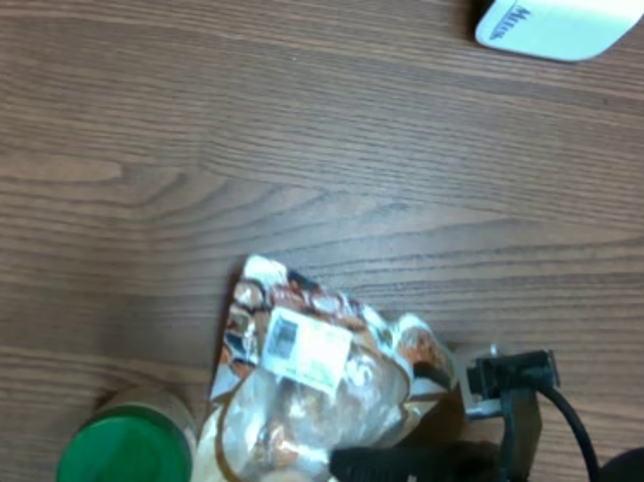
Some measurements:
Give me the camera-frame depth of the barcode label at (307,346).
35.6 centimetres

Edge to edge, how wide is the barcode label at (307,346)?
5.1 centimetres

